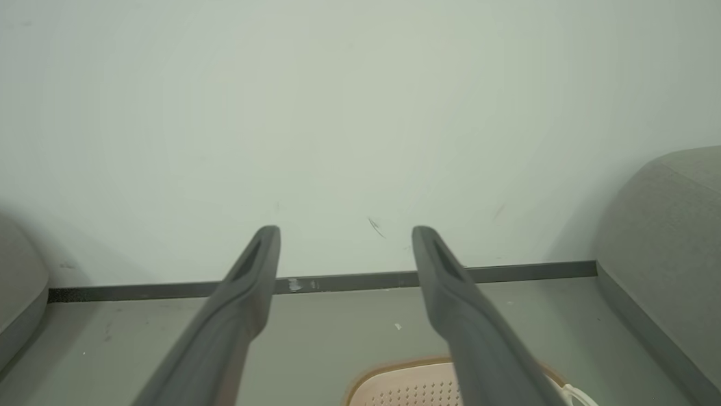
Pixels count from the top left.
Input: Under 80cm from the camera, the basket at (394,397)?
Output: Yes
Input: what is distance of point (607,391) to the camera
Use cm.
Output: Point (607,391) sits about 54.2cm away.
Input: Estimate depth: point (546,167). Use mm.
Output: I'd estimate 635mm.
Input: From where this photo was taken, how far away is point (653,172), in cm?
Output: I'd estimate 54.2cm.
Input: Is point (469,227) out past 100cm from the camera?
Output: No
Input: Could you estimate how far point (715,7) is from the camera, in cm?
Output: Its depth is about 48.3cm.
